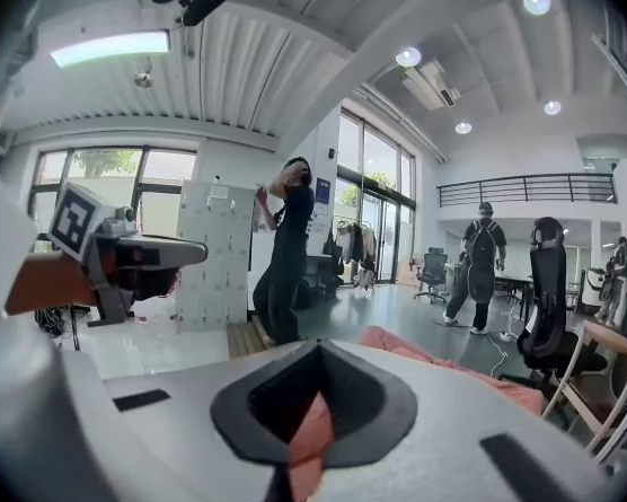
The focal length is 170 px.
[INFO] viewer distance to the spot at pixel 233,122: 2.09 m
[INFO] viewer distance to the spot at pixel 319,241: 3.11 m
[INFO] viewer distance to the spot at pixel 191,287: 1.82 m
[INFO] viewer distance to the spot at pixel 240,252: 2.10 m
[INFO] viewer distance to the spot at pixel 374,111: 3.62 m
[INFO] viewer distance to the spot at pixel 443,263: 3.07 m
